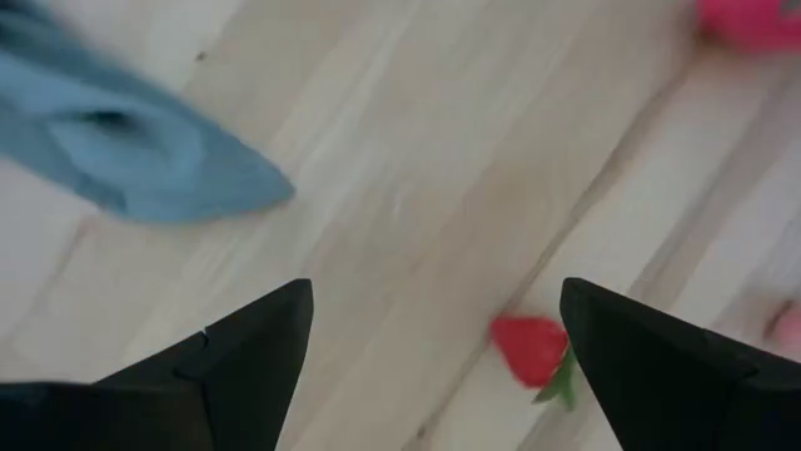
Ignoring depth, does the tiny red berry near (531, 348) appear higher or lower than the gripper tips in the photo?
lower
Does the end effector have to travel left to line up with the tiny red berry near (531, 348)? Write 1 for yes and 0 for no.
0
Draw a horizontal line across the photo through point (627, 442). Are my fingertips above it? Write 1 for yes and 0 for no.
1
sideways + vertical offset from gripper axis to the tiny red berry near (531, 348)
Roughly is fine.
5 cm right, then 5 cm down
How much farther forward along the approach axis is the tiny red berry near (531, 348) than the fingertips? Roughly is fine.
around 5 cm
